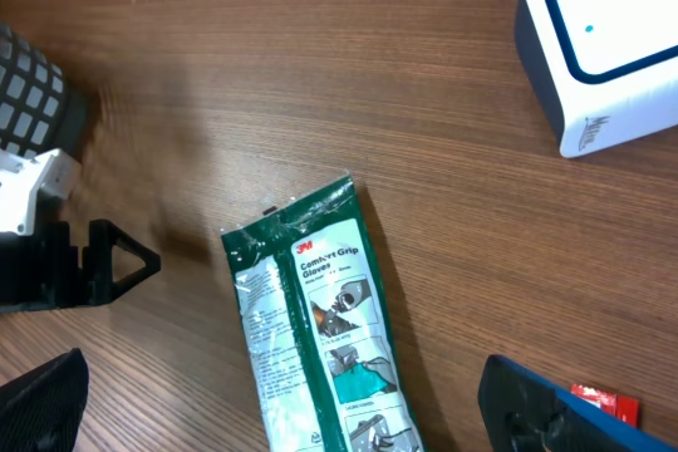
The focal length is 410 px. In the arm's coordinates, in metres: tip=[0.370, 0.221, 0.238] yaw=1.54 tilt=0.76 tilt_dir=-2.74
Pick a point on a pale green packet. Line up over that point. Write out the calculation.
Pale green packet: pixel (300, 255)
Spot straight below the gripper: (396, 343)
Error right in the image ≈ -0.076 m
Error up in the image ≈ 0.070 m
Image right, in the arm's axes = (cos(yaw), sin(yaw)) = (cos(1.54), sin(1.54)) = (0.031, 1.000)
Image up, in the arm's axes = (-sin(yaw), cos(yaw)) = (-1.000, 0.031)
Move = error right * image right + error up * image up = -0.076 * (0.031, 1.000) + 0.070 * (-1.000, 0.031) = (-0.072, -0.074) m
New position = tip + move = (0.370, 0.221) + (-0.072, -0.074) = (0.298, 0.147) m
Distance to move = sqrt((-0.072)^2 + (-0.074)^2) = 0.103 m
Lined up to begin with (within 0.02 m)? 0.103 >= 0.02, so no
